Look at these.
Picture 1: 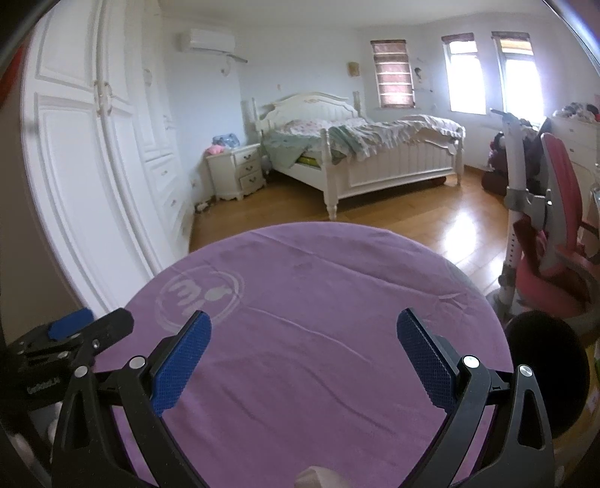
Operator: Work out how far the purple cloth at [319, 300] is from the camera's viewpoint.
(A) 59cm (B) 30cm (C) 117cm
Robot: B
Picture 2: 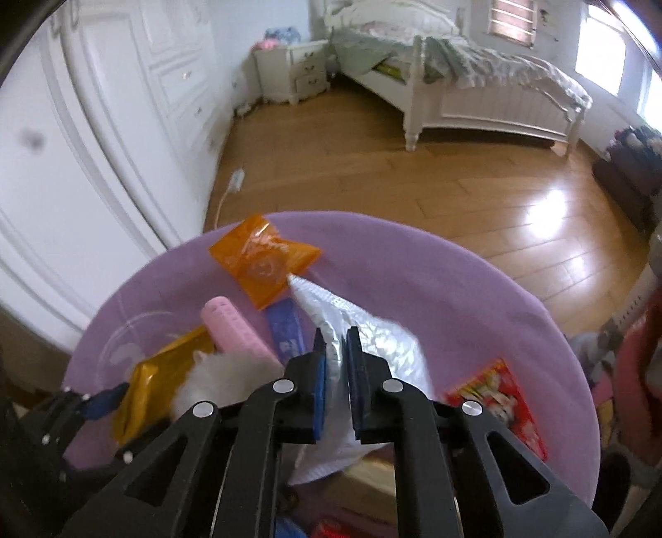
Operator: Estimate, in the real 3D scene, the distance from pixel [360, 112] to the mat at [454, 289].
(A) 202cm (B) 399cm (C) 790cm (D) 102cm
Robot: A
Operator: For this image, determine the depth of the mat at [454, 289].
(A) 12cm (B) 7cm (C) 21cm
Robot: C
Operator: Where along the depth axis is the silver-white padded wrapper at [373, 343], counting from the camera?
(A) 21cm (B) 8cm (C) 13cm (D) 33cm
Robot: C
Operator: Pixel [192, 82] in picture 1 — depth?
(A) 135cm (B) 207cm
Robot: B
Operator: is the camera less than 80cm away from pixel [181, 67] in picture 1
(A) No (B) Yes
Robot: A
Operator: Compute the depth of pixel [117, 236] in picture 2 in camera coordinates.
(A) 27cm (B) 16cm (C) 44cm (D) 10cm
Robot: C
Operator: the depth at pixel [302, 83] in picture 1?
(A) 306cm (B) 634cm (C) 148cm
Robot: A
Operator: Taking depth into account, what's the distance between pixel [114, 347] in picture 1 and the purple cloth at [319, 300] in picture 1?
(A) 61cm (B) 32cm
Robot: B
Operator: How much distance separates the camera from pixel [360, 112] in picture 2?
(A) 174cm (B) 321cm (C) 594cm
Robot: A
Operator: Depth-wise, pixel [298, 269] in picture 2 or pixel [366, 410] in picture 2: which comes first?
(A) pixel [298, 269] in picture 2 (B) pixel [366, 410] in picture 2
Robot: B
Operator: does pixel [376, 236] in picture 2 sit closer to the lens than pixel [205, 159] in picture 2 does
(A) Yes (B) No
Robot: A
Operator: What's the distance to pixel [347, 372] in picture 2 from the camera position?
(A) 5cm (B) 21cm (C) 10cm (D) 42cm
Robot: C
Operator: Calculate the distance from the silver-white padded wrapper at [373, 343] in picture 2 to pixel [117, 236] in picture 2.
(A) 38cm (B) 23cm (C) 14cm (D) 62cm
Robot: D
